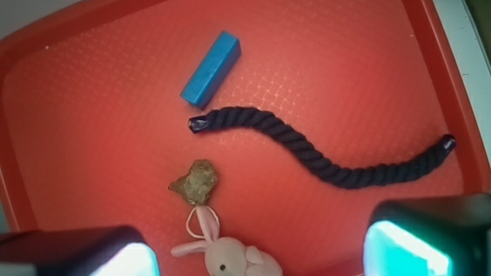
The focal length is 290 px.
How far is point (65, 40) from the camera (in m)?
0.247
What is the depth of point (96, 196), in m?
0.246
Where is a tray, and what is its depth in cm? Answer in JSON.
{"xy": [105, 7], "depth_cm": 24.1}
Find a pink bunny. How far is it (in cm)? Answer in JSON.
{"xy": [239, 271], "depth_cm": 21.7}
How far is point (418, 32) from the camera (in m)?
0.248
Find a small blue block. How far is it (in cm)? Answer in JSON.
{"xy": [211, 70], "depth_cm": 22.2}
